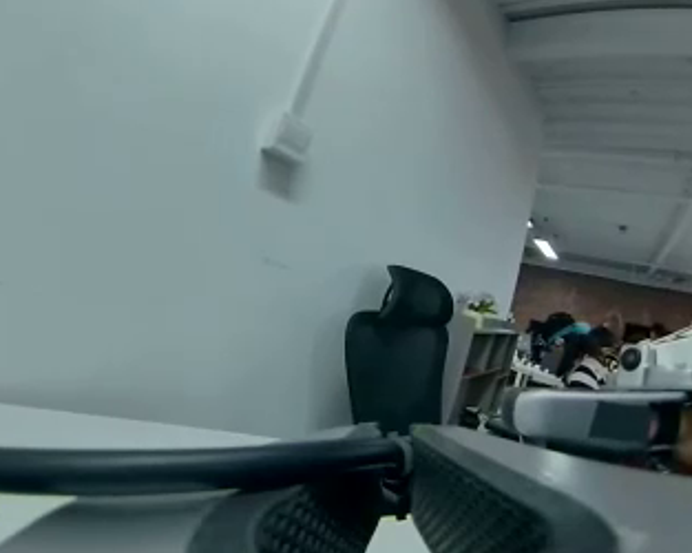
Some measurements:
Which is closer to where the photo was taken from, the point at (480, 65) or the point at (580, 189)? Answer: point at (480, 65)
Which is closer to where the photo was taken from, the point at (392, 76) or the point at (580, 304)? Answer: point at (392, 76)
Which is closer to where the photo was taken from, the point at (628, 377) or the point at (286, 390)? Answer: point at (628, 377)
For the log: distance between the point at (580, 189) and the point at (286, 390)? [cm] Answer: 334.1
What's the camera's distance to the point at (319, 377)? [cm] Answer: 94.6
